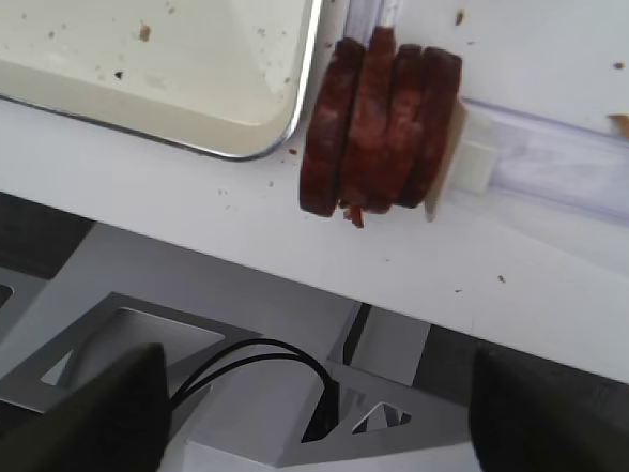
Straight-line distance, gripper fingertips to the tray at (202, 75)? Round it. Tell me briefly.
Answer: About 16 cm straight-line.
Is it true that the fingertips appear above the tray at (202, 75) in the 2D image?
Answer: No.
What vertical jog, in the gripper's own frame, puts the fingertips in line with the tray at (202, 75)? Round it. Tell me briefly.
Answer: Shift 6 cm up.
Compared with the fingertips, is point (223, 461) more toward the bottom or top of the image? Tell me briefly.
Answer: Point (223, 461) is closer to the bottom edge than the fingertips.
